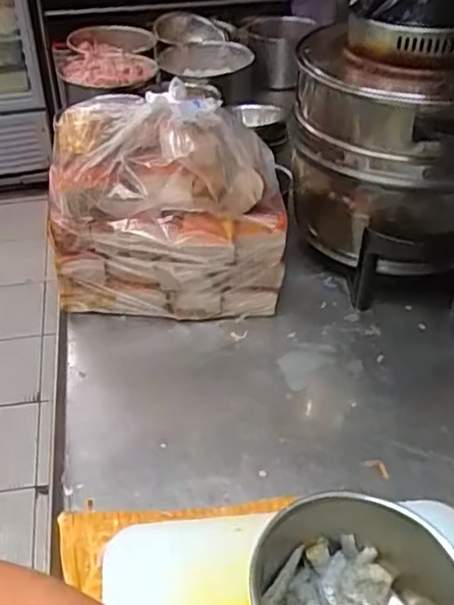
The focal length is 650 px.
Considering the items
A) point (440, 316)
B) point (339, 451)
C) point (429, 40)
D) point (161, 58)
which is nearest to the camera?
point (339, 451)

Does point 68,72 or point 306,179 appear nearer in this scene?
point 306,179

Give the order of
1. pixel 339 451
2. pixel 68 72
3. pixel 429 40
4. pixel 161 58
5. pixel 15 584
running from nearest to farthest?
1. pixel 15 584
2. pixel 339 451
3. pixel 429 40
4. pixel 68 72
5. pixel 161 58

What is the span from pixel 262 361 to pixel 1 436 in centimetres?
123.4

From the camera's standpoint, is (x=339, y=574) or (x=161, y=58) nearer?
(x=339, y=574)

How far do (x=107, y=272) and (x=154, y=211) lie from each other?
0.399 ft

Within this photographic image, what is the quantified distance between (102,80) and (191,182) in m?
0.621

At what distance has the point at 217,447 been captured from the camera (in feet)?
2.369

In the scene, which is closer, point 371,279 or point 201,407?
point 201,407

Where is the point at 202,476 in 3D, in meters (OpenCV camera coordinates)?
(-0.027, 0.188, 0.693)

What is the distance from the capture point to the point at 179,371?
838 millimetres

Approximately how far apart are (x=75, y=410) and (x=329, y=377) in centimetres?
31.5

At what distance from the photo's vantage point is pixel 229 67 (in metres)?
1.449

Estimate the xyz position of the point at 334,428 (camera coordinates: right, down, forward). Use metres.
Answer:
(0.121, 0.143, 0.744)

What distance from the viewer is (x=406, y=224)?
90.0 cm

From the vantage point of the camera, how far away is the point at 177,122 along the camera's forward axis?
76.1cm

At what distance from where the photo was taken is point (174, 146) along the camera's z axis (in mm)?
765

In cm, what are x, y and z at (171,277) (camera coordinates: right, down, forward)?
(-7.4, -3.3, 84.6)

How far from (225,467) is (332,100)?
494 millimetres

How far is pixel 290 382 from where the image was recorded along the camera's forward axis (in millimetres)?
809

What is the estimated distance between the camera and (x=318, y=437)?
732 mm

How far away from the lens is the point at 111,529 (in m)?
0.635

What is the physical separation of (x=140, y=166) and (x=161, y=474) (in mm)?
357
